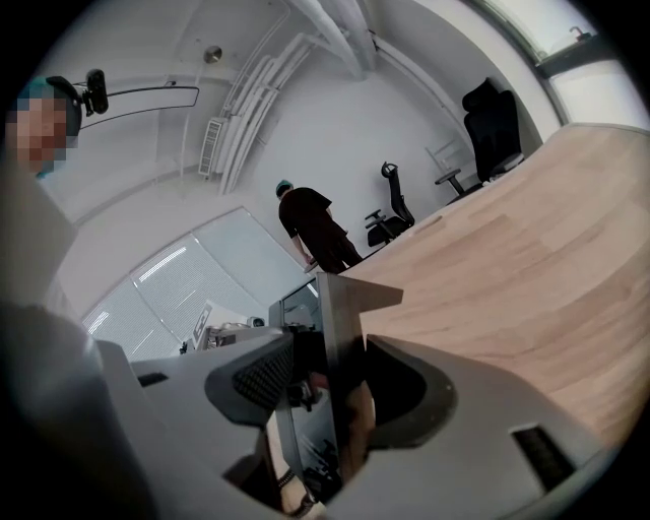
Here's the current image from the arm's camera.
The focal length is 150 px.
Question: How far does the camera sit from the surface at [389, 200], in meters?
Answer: 1.858

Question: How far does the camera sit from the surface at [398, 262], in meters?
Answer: 0.422

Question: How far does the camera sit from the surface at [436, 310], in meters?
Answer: 0.213

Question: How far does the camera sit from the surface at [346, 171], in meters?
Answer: 1.873

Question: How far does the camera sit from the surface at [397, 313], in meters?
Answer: 0.279

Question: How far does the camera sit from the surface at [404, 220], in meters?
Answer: 1.567

